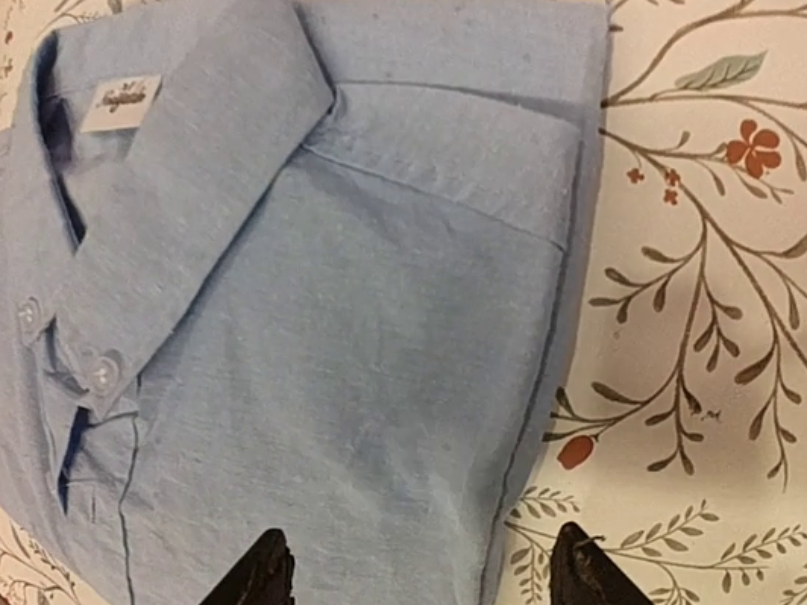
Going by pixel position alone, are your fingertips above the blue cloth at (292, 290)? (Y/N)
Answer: N.
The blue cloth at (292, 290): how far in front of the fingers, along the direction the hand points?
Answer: Looks like 5 centimetres.
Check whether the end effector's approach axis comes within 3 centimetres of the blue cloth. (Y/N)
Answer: N
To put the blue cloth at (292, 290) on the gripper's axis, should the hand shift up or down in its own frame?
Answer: Go up.
